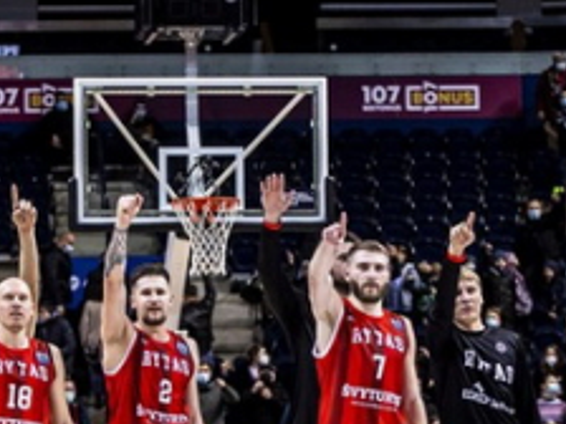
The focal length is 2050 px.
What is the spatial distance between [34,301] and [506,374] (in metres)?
2.64

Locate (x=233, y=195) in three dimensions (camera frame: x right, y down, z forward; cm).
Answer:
(-46, -15, 1910)

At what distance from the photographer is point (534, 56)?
102ft

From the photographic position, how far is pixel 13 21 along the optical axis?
32074 millimetres

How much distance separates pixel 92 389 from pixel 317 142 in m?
5.74

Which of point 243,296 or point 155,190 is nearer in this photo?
point 155,190

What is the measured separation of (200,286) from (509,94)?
8.56m

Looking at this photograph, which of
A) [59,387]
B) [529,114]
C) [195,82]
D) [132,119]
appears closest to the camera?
[59,387]

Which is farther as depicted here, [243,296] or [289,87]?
[243,296]

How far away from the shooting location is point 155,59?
31.1m

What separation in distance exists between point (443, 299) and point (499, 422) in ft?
2.46

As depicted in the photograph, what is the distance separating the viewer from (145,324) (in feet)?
36.9

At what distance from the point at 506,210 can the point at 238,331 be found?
4350 mm

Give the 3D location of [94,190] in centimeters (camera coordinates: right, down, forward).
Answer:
(-179, -20, 1944)

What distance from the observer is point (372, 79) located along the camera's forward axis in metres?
30.9

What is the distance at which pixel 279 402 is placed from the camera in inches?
859

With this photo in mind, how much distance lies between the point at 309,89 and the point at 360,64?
12.4 meters

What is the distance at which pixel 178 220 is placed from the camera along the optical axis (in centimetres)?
1759

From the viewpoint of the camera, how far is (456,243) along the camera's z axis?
10.8m

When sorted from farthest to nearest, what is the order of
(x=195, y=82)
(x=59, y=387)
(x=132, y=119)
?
(x=132, y=119), (x=195, y=82), (x=59, y=387)

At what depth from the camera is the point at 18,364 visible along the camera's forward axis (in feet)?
35.9

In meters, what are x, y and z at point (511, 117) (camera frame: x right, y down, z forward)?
(3.39, -1.41, 30.63)

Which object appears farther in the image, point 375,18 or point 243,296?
point 375,18
